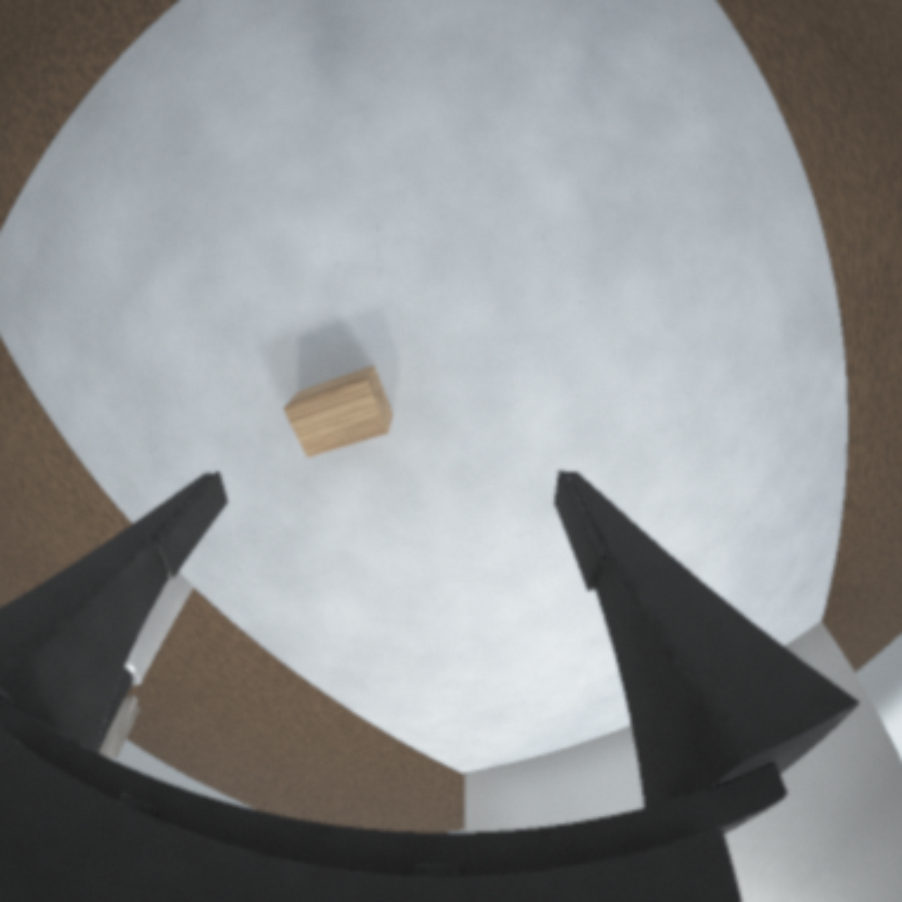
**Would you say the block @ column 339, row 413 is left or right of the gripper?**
left

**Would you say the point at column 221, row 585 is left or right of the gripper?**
left

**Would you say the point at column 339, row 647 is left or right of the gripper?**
left

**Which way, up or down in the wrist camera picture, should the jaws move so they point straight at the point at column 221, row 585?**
down

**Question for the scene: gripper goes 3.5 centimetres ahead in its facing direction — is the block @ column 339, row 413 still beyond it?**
yep

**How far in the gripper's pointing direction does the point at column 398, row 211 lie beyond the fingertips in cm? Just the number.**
9.7

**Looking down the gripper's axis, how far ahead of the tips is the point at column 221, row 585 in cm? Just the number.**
10.2

